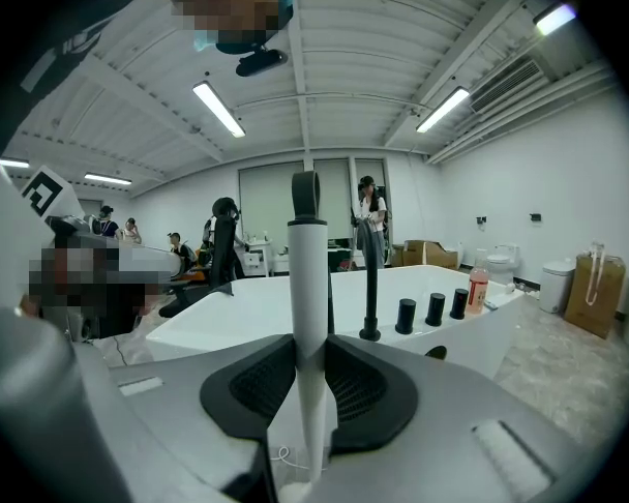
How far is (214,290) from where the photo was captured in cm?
74.2

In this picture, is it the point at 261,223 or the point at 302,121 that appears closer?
the point at 302,121

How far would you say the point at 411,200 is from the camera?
3.044 meters

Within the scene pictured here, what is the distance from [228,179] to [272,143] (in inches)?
50.28

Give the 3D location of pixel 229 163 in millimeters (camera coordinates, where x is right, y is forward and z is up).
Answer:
(-1941, 3030, 2045)

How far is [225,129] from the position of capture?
2.070 metres

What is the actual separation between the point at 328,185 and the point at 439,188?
2.635m

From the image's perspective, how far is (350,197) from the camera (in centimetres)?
326.3

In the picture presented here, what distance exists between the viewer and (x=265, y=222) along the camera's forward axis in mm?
3279

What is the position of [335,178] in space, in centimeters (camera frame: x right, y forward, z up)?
(46.7, 322.3, 159.8)

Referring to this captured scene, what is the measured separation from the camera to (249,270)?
9.236 ft

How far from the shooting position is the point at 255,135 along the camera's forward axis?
242.5 centimetres

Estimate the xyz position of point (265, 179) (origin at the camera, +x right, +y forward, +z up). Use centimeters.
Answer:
(-108.2, 319.6, 160.4)

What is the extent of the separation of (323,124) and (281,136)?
822 mm

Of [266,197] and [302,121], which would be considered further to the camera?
[266,197]

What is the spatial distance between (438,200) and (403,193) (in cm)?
92.0

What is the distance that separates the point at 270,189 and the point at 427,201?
11.614ft

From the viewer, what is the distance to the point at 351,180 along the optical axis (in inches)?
123.78

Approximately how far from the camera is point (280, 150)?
111.07 inches

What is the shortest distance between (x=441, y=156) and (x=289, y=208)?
11.581ft
